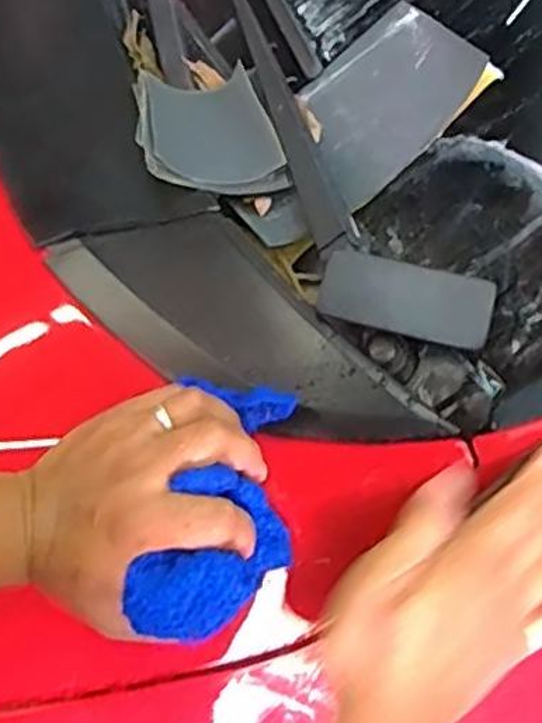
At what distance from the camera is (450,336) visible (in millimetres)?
495

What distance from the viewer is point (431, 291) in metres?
0.490

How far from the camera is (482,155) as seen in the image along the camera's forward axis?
55.1 cm

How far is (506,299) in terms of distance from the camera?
0.514 m

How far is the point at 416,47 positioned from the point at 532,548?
15.59 inches

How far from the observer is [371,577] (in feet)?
1.330

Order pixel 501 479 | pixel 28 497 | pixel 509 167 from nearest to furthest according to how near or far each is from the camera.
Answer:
pixel 501 479 → pixel 28 497 → pixel 509 167

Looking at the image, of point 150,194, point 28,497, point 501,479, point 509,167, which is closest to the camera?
point 501,479

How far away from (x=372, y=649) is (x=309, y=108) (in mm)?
426

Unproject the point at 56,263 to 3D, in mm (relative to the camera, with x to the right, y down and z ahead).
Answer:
(-162, -77, 605)

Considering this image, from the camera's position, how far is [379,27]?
0.633 metres

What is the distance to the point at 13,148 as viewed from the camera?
26.43 inches

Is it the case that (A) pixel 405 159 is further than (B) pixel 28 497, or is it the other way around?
(A) pixel 405 159

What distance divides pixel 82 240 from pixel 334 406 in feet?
0.798

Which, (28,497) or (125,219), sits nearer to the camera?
(28,497)

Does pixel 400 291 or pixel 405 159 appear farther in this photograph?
pixel 405 159

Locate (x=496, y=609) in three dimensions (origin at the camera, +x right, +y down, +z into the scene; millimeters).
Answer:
(115, 122, 419)

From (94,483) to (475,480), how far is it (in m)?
0.202

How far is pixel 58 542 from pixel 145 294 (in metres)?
0.183

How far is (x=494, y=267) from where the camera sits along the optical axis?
524 mm

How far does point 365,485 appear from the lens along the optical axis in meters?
0.459

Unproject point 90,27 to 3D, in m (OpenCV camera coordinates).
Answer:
(-0.177, -0.325, 0.731)

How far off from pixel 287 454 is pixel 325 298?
99mm
